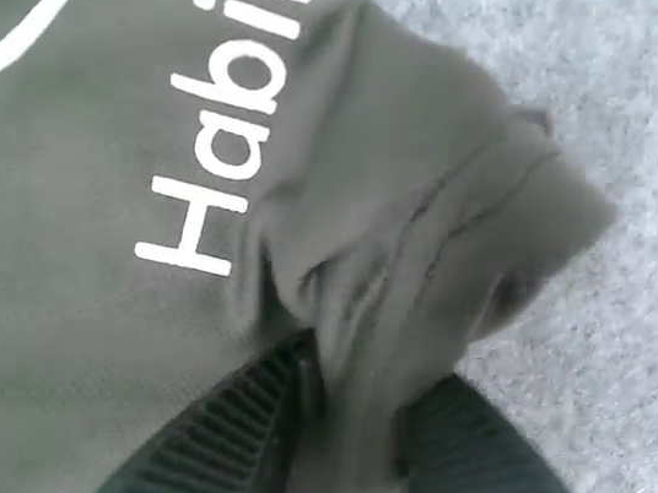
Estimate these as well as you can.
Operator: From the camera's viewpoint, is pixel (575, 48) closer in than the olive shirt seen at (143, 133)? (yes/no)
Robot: no
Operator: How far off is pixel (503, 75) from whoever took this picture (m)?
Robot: The camera is 0.156 m from pixel (503, 75).
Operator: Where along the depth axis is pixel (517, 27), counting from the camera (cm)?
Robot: The depth is 15.4 cm.
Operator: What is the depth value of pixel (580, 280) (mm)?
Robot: Roughly 186 mm from the viewpoint.
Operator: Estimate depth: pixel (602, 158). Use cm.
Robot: That's 17.4 cm.
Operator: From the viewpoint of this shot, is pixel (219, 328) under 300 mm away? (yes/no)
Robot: yes
